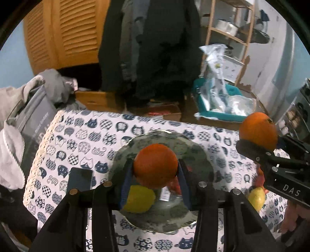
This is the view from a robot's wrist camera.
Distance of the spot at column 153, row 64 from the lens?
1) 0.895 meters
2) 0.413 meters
2)
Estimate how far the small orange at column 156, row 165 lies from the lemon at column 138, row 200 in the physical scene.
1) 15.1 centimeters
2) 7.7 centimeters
1)
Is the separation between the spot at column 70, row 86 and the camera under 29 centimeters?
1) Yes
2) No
2)
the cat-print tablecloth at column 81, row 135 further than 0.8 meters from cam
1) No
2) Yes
1)
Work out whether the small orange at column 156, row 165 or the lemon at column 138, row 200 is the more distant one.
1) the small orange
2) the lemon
2)
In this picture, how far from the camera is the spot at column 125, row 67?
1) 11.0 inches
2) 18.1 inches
2)
